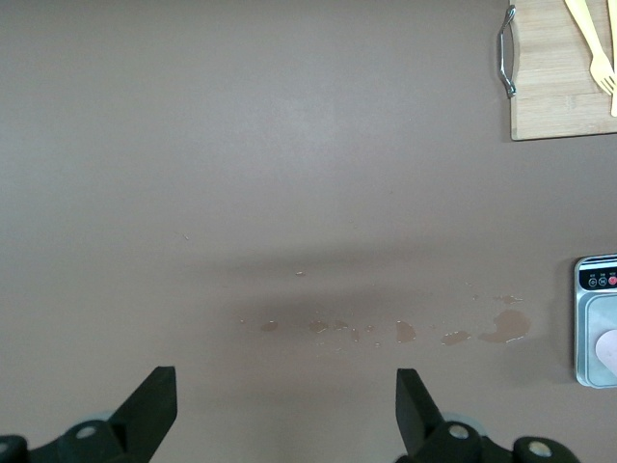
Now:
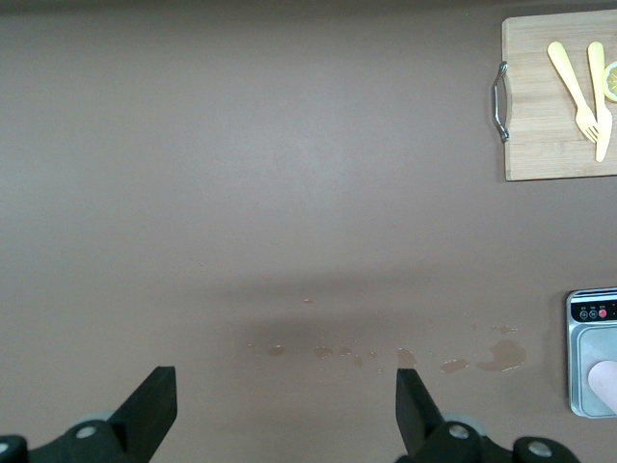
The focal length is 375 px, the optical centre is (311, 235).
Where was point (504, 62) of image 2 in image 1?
[512, 6]
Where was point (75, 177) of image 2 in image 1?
[48, 148]
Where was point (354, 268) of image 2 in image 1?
[349, 238]
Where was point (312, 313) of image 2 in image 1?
[306, 286]
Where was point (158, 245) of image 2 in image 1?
[141, 219]
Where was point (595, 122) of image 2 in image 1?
[611, 72]
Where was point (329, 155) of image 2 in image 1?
[319, 117]
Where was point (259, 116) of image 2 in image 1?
[243, 75]
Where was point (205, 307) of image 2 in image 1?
[193, 282]
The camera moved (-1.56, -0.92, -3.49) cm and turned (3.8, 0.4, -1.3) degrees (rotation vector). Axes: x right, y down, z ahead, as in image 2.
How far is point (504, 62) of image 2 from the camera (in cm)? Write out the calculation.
Match in image 1: (512, 6)
Lens distortion: small
With the camera's turn undone = (512, 6) rotated by (-3.8, -0.4, 1.3) degrees = (506, 44)
Disparity in y = 44 - 62 = -18 px
Pixels from centre = 44 - 235 = -191 px
Depth = (focal length * move down - pixels from centre * move ahead) / disparity = (375 * (-0.92) - (-191) * (-3.49)) / (-18) = (-345 - 666.59) / (-18) = -1011.59 / (-18) = 56.2 cm
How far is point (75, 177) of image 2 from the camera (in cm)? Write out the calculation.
Match in image 1: (48, 148)
Lens distortion: small
With the camera's turn undone = (48, 148) rotated by (-3.8, -0.4, 1.3) degrees = (49, 168)
Disparity in x = 49 - 75 = -26 px
Pixels from centre = 49 - 311 = -262 px
Depth = (focal length * move right - pixels from centre * move ahead) / disparity = (375 * (-1.56) - (-262) * (-3.49)) / (-26) = (-585 - 914.38) / (-26) = -1499.38 / (-26) = 57.7 cm
